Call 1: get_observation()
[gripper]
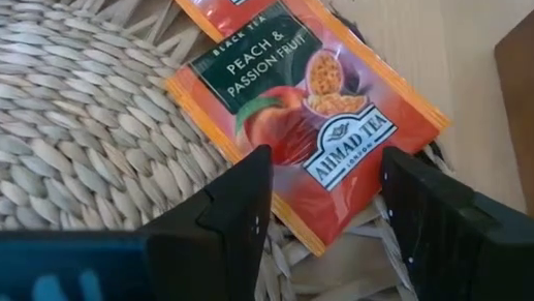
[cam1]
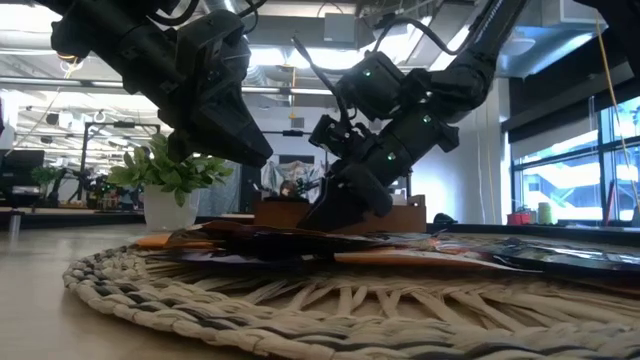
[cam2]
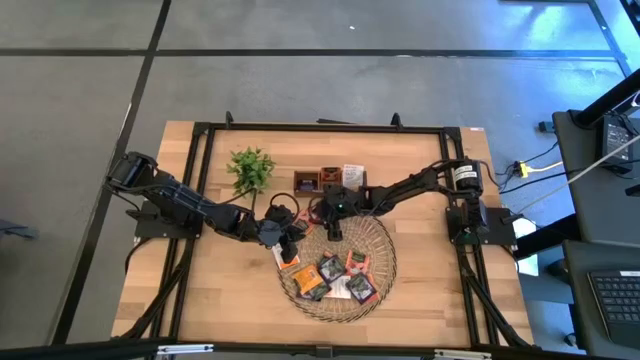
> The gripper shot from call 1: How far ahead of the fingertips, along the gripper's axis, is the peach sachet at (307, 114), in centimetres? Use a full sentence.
In the gripper's forward direction, the gap from the tips to the peach sachet at (307, 114) measures 1 cm.
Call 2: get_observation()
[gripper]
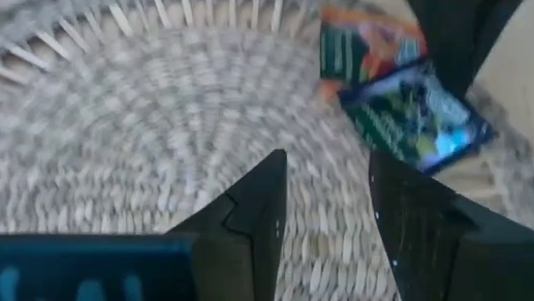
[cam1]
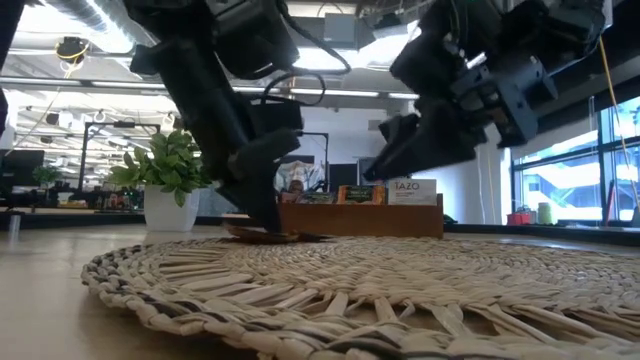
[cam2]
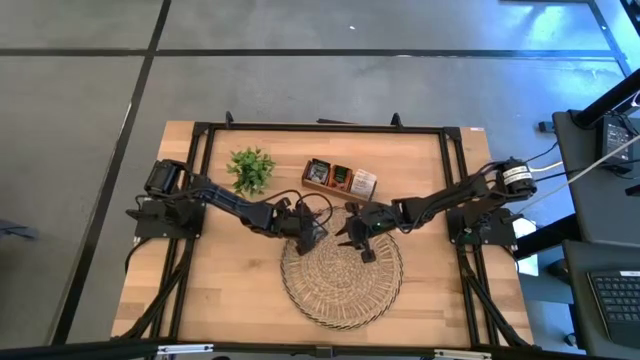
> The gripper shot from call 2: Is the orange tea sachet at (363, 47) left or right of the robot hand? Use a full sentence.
The orange tea sachet at (363, 47) lies to the gripper's right.
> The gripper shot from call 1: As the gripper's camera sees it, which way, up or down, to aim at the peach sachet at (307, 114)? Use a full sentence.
In the wrist camera frame, the gripper points at the peach sachet at (307, 114) by going up.
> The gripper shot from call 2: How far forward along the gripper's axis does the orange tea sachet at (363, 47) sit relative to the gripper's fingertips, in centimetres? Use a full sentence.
Along the tool axis, the orange tea sachet at (363, 47) sits beyond the tool tip by 12 cm.
